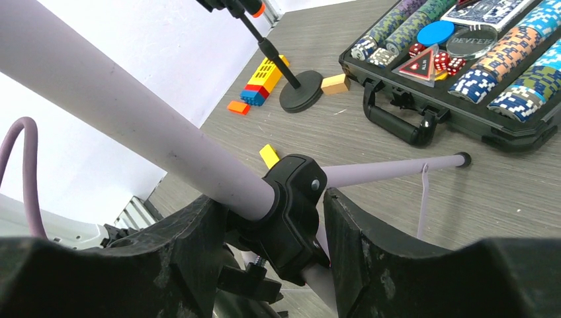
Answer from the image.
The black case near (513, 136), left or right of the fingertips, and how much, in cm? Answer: Maybe 24.6 cm to the right.
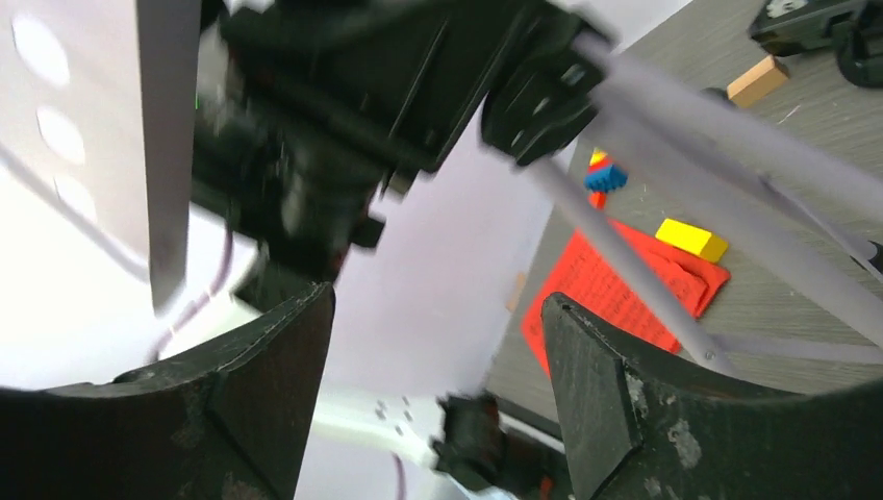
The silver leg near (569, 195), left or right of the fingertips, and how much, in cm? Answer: Maybe 5.7 cm to the right.
